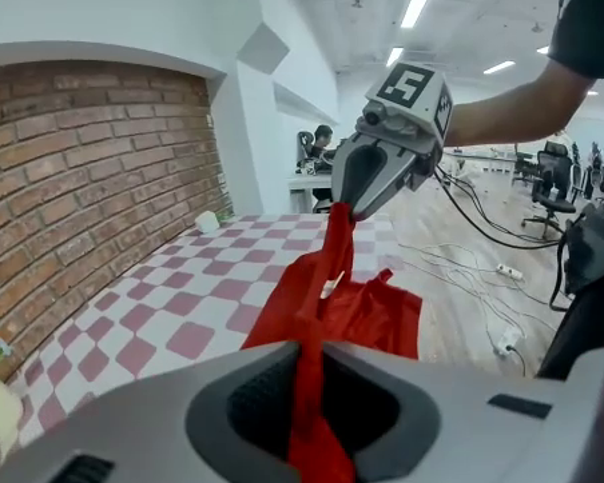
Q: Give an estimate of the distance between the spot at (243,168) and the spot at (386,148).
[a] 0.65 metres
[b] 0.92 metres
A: [b]
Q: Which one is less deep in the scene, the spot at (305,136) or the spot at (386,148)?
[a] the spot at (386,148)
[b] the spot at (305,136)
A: [a]
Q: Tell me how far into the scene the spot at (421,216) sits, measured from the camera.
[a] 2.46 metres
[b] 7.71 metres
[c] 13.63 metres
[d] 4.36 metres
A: [a]
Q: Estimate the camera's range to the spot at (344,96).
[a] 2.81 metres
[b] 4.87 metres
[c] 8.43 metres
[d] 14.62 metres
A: [b]
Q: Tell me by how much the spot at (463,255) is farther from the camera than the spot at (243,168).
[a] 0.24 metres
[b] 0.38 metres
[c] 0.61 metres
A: [c]
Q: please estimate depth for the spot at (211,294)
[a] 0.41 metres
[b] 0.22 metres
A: [a]
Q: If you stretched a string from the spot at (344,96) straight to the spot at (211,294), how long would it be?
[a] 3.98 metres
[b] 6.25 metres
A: [b]
